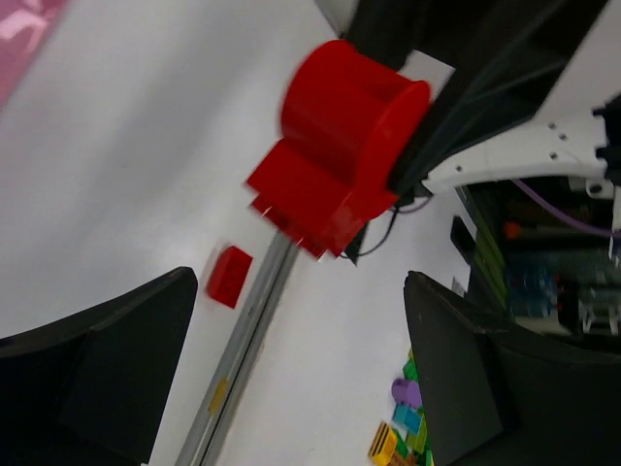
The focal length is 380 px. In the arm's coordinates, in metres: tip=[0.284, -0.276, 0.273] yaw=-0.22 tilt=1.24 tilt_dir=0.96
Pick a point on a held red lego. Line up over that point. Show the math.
Held red lego: at (343, 146)
Spot straight below the gripper: (78, 290)
Gap right in the picture ≈ -0.024 m, after correcting for the viewing angle (in raw pixels, the point is right of the landing spot)
Gap up in the picture ≈ 0.035 m
Picture right, in the arm's axes = (cos(yaw), sin(yaw)) = (cos(-0.22), sin(-0.22)) = (0.976, -0.218)
Picture up, in the arm's axes = (-sin(yaw), cos(yaw)) = (0.218, 0.976)
Move = gap right · picture right + gap up · picture up = -0.024 · (0.976, -0.218) + 0.035 · (0.218, 0.976) = (-0.016, 0.039) m
Goal = tip + move = (0.284, -0.276) + (-0.016, 0.039) = (0.268, -0.237) m
Distance to move = √((-0.016)² + 0.039²) = 0.042 m
Lined up before the move (within 0.02 m)? 0.042 ≥ 0.02, so no
